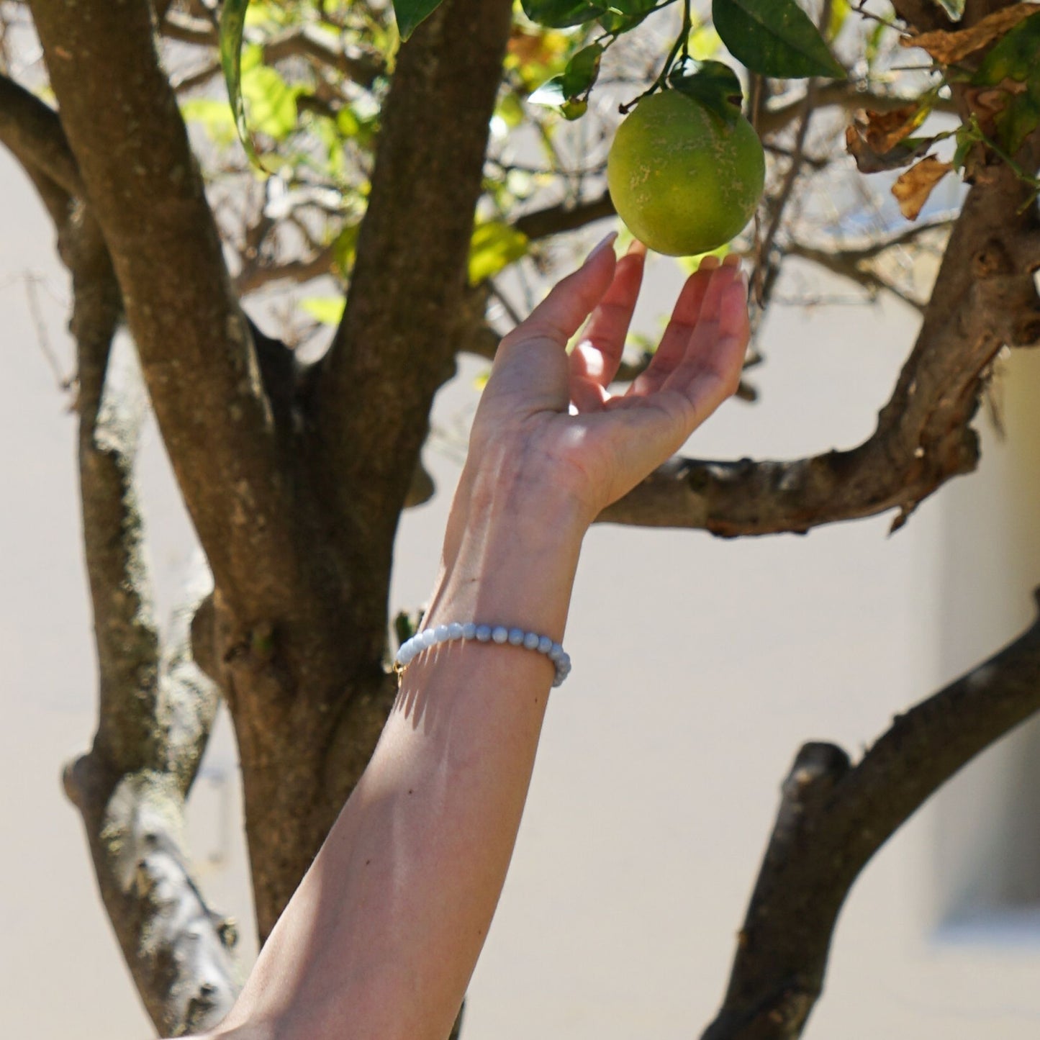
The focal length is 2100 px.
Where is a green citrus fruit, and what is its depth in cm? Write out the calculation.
Position in the image: (684, 174)
Edges: (635, 107), (729, 238)
Size in pixels = sqrt((729 - 635)^2 + (238 - 107)^2) = 161 px
Actual size: about 6.4 cm
Distance from the camera = focal length * actual size / size in pixels = 2100 * 6.4 / 161 = 83.5 cm
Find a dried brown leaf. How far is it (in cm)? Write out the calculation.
Position in the image: (884, 139)
Edges: (846, 147), (930, 137)
Size in pixels = sqrt((930 - 846)^2 + (147 - 137)^2) = 85 px
Actual size: about 3.3 cm
Distance from the camera = focal length * actual size / size in pixels = 2100 * 3.3 / 85 = 81.5 cm
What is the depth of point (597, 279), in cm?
89.9
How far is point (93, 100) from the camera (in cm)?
102.2
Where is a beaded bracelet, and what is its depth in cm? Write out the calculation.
Position in the image: (485, 638)
Edges: (406, 640), (566, 652)
Size in pixels = sqrt((566 - 406)^2 + (652 - 640)^2) = 160 px
Actual size: about 5.9 cm
Distance from the camera = focal length * actual size / size in pixels = 2100 * 5.9 / 160 = 77.4 cm
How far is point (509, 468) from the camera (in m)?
0.805
